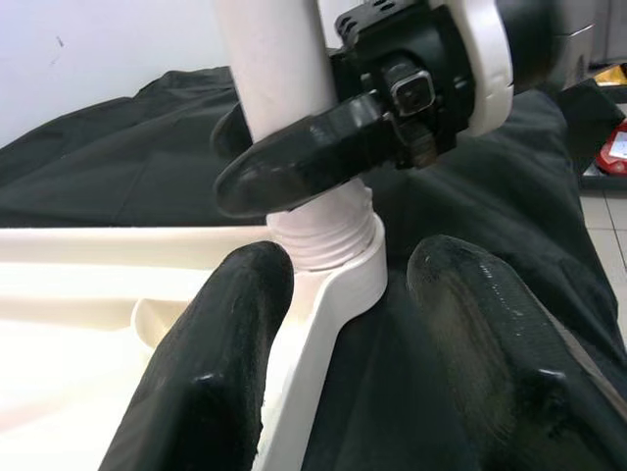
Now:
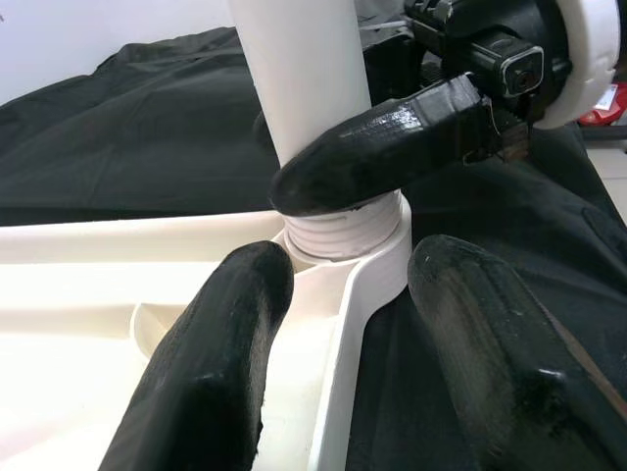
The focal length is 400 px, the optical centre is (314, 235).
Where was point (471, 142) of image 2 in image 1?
moved
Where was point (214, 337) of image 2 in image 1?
on the gripper
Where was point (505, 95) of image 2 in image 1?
moved
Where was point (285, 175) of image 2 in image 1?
moved
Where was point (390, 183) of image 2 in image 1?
moved
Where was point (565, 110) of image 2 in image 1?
moved
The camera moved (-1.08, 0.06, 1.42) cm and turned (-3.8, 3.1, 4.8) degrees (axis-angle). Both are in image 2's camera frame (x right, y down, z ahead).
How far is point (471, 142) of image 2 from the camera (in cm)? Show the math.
In image 1: it moved, so can't triangulate
Depth by eye ~ 12.3 cm
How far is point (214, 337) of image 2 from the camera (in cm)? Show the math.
In image 1: it moves with the camera, so can't triangulate
Depth by eye ~ 6.1 cm
